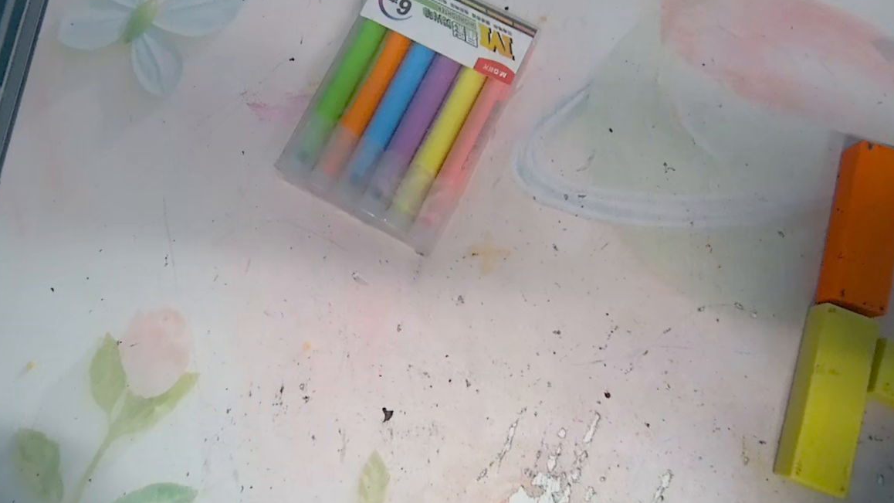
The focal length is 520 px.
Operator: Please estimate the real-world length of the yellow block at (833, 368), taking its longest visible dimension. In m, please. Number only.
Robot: 0.090
